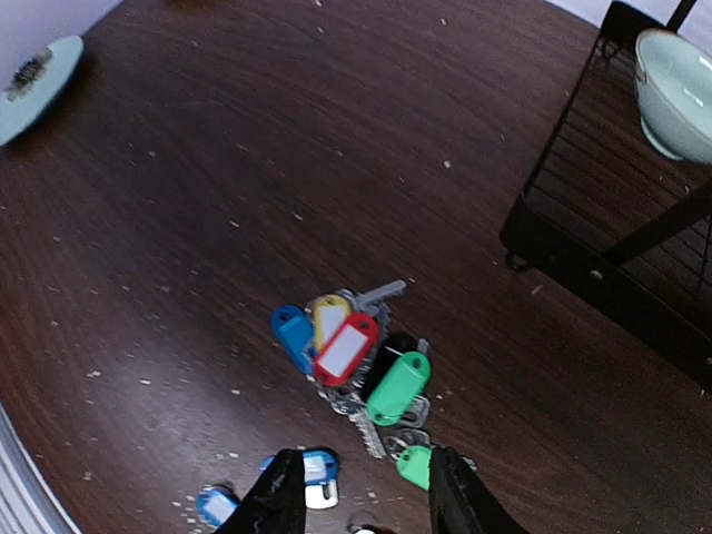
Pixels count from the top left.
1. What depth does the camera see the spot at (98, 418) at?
22.1 centimetres.
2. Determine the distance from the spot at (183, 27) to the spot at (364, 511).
50.9 centimetres.
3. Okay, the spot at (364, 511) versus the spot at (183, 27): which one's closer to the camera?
The spot at (364, 511).
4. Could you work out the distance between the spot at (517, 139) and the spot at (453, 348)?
16.8 centimetres.
